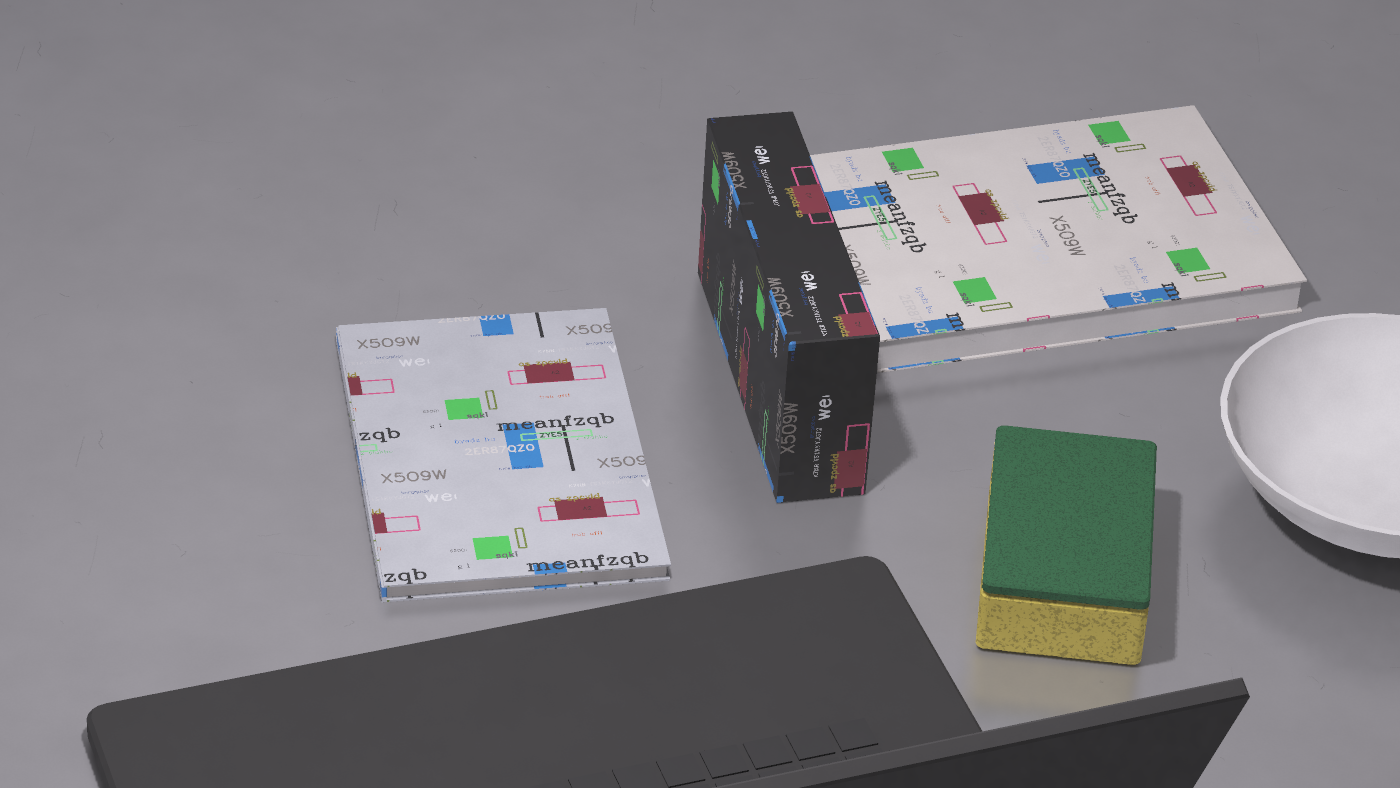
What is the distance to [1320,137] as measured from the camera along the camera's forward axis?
7.325 feet

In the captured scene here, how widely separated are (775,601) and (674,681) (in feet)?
0.225

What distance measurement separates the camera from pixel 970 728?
186.1 centimetres

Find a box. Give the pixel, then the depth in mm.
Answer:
[787,307], 1951 mm

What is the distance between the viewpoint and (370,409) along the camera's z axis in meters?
2.011

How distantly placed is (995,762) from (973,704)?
0.319 meters

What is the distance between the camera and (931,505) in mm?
1992

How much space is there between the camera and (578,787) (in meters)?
1.820

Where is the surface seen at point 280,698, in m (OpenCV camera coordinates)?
(-0.174, 0.127, 1.854)

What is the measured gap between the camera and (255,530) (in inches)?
77.01

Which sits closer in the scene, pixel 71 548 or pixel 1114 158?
pixel 71 548

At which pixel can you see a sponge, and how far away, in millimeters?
[1068, 545], 1916 millimeters

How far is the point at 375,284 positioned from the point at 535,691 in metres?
0.304

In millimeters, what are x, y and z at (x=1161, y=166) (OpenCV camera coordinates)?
(225, -111, 2173)

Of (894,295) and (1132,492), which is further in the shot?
(894,295)

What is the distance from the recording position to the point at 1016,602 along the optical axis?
1.898 meters

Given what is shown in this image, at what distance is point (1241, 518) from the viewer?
1996mm

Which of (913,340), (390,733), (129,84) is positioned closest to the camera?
(390,733)

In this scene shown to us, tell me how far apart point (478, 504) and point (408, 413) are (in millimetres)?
71
